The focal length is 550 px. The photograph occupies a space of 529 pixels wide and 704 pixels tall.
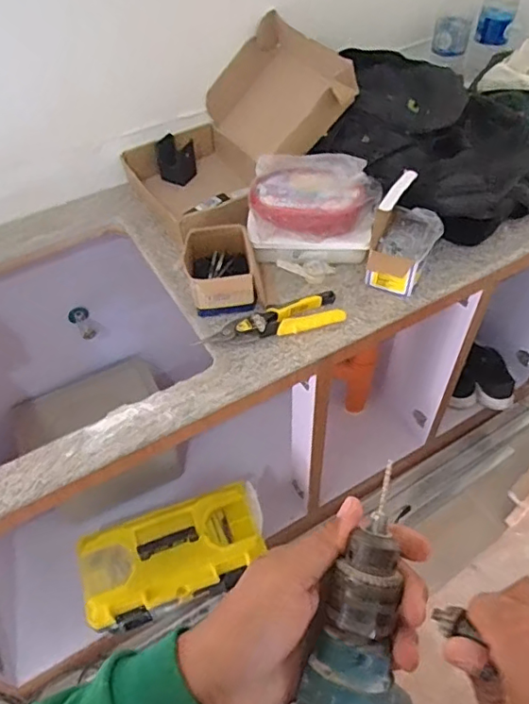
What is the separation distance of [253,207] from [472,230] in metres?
0.371

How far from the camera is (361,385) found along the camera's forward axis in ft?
5.233

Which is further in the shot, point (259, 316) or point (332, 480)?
point (332, 480)

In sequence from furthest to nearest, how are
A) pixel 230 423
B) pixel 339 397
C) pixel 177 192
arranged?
pixel 339 397
pixel 230 423
pixel 177 192

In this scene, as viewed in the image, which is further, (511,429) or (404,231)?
(511,429)

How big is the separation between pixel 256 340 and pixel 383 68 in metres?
0.539

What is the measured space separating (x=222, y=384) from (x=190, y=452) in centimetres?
73.9

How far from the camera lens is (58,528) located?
1403 mm

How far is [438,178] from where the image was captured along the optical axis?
87.9 centimetres

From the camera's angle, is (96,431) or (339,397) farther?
(339,397)

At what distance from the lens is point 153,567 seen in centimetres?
117.2

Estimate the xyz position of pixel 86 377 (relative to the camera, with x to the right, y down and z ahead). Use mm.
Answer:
(-434, 61, 1343)

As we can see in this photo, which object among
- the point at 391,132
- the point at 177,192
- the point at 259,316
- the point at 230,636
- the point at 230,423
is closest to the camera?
the point at 230,636

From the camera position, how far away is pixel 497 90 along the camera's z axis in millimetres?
1064

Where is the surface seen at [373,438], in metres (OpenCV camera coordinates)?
(0.315, 0.250, 1.593)

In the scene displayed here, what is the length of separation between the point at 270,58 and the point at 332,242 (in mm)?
389

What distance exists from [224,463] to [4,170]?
0.886m

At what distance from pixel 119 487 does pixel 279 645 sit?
1.227 m

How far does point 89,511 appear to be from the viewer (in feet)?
4.678

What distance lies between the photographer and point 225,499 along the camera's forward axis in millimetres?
1258

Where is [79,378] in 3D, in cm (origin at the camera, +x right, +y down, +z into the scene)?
(-44.8, 6.5, 133.9)

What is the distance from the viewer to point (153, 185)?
1.090 metres

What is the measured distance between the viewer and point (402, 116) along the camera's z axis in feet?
3.126
